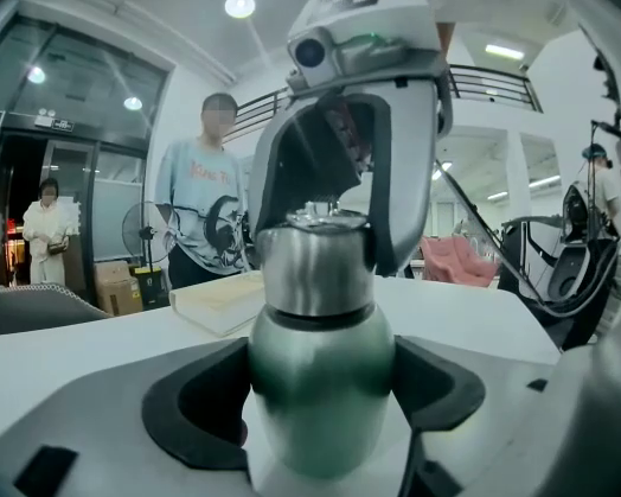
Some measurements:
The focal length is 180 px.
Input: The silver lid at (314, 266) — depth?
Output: 6.5 cm.
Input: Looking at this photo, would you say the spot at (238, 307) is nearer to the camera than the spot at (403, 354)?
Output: No.
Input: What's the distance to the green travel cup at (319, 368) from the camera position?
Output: 6.3 cm.
